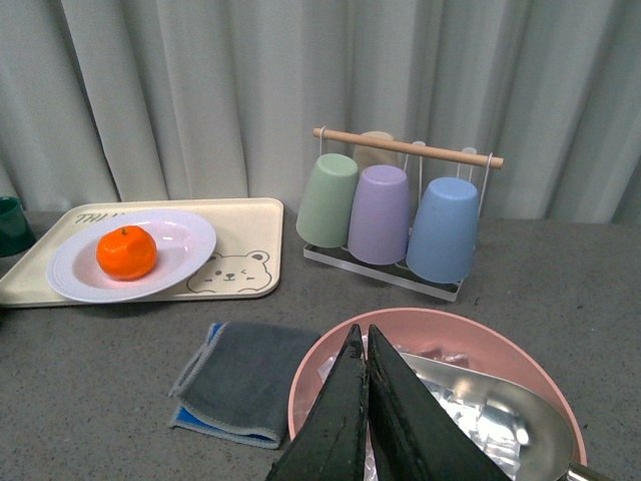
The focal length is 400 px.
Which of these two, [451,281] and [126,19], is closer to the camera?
[451,281]

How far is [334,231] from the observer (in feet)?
1.72

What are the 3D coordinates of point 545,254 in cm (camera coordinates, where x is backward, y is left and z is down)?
(-62.1, -35.1, 1.4)

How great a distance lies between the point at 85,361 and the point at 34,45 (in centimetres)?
45.9

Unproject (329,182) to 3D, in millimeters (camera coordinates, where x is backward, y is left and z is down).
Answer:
(-491, -10, -77)

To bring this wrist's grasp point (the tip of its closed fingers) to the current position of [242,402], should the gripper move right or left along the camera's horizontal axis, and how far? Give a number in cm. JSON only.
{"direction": "left", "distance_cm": 8.3}

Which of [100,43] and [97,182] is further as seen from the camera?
[97,182]

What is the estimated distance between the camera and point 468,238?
1.467 ft

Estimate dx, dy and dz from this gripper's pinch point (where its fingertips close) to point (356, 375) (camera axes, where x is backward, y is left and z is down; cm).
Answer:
(2.0, 0.1, 0.4)

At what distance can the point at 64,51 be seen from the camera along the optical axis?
23.10 inches

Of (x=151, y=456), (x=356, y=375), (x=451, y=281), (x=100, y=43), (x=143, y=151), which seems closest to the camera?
(x=356, y=375)

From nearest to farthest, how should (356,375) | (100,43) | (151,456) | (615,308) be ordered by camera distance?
(356,375) → (151,456) → (615,308) → (100,43)

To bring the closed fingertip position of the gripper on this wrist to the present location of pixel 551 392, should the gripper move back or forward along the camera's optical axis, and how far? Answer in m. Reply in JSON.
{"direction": "forward", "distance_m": 0.188}

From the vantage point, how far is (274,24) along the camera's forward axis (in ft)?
1.84

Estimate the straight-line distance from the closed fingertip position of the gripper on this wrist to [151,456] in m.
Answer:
0.34

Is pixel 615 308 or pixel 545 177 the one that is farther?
pixel 545 177

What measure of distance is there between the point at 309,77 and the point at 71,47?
0.36 meters

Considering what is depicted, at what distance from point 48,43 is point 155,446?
57.4 cm

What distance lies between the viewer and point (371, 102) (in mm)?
640

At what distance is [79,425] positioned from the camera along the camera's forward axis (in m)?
0.38

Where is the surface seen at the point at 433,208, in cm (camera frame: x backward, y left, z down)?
(-44.1, -12.4, -4.0)

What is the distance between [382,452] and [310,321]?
42.2 centimetres

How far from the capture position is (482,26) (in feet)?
1.85

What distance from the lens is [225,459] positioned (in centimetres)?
35.0

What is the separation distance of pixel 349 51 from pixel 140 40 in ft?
1.03

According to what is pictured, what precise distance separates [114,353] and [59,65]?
1.450 ft

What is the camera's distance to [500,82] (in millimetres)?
613
